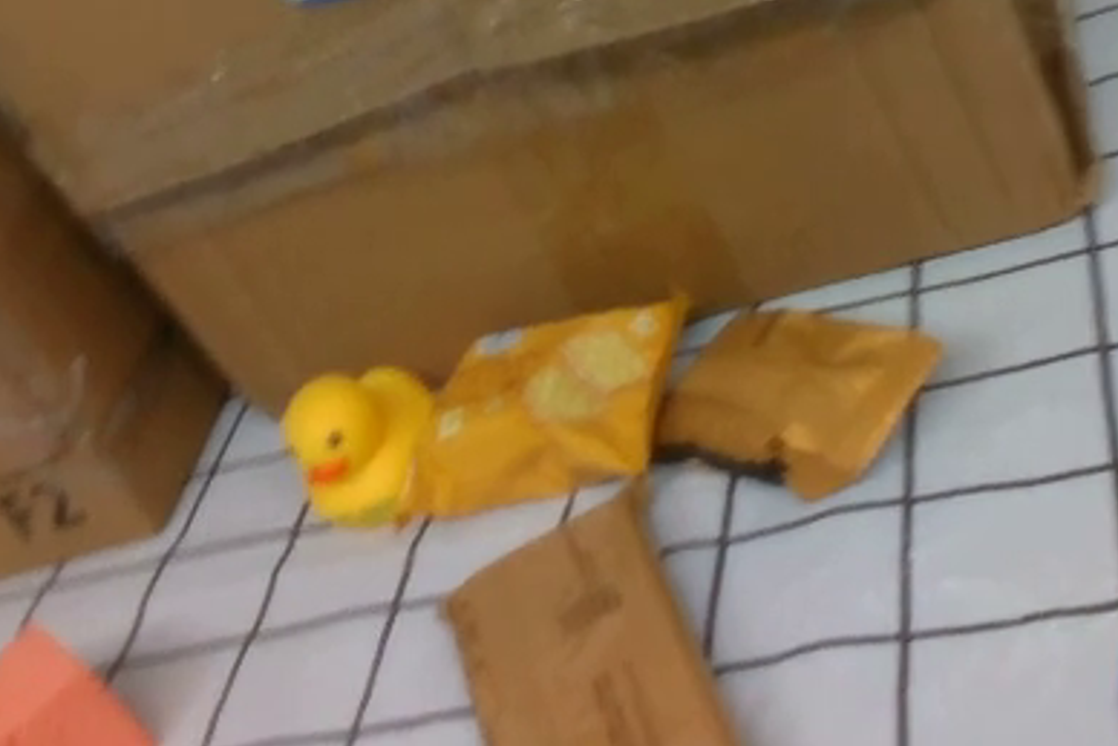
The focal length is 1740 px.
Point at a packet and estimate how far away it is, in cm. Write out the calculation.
Pixel: (793, 398)
Endpoints: (772, 480), (821, 314)
Apparent size = √((821 − 772)² + (480 − 314)²) = 173 px
Actual size ≈ 4.3 cm
Distance = focal length × actual size / apparent size = 1740 × 4.3 / 173 = 43.2 cm
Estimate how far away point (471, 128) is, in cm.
46.1
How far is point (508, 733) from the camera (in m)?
0.39
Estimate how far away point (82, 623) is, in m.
0.52
